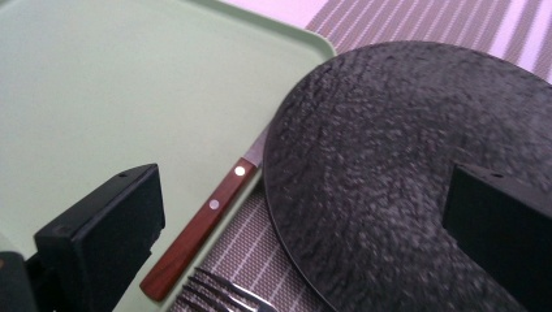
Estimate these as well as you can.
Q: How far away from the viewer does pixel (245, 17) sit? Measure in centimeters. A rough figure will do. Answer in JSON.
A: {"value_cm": 27}
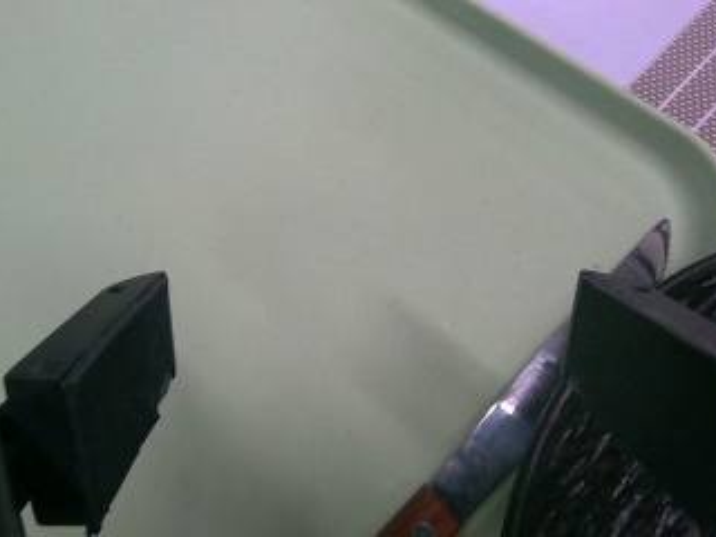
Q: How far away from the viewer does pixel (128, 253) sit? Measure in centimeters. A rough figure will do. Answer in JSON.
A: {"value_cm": 16}
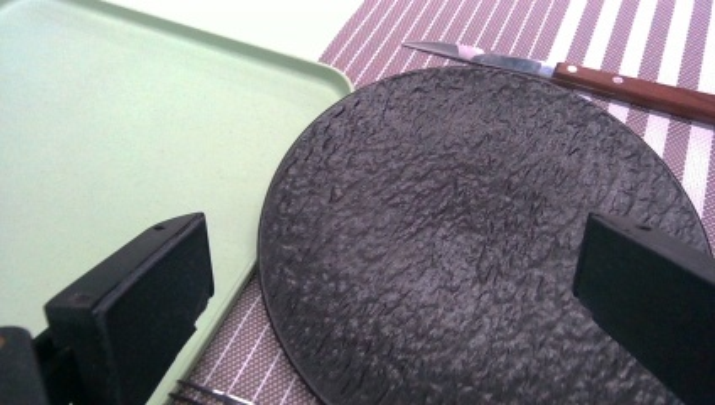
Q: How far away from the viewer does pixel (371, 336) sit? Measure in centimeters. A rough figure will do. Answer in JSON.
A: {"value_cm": 16}
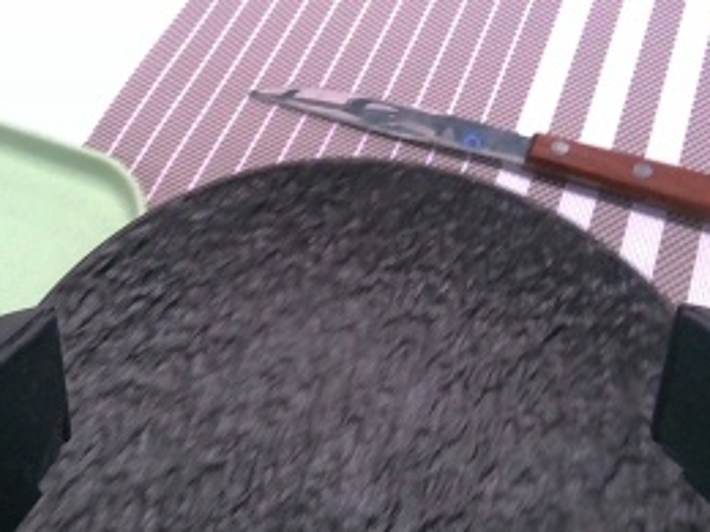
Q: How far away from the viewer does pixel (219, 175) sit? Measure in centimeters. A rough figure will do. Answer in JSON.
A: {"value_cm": 22}
